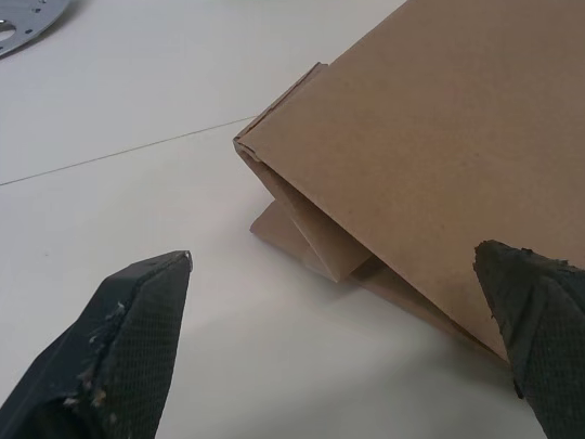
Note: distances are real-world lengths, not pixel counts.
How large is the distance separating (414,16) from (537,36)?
4.9 centimetres

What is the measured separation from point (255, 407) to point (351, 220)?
0.067 metres

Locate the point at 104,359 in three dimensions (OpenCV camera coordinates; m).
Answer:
(-0.027, 0.020, 0.061)

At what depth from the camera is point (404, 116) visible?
5.19 inches

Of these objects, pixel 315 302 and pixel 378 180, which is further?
pixel 315 302

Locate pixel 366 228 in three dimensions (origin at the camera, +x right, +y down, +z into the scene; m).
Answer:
(0.020, 0.002, 0.118)

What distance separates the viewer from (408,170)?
12.5 cm

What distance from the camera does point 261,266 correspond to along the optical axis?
0.560 feet

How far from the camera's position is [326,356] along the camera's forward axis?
0.469 feet

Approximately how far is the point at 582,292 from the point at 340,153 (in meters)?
0.071

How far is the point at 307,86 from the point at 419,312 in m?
0.083

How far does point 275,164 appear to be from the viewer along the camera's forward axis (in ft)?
0.385

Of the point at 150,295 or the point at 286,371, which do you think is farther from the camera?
the point at 286,371

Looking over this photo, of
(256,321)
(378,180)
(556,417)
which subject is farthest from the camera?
(256,321)

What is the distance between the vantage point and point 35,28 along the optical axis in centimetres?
29.8

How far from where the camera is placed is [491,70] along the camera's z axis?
0.476 feet

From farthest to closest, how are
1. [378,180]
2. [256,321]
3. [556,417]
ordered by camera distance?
[256,321], [378,180], [556,417]

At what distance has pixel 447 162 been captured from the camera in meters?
0.128

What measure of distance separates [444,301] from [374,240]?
0.026 metres

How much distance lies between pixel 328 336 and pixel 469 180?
6.9cm

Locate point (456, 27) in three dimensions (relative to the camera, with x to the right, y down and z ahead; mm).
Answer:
(58, -68, 151)

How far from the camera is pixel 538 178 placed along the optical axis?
0.429ft
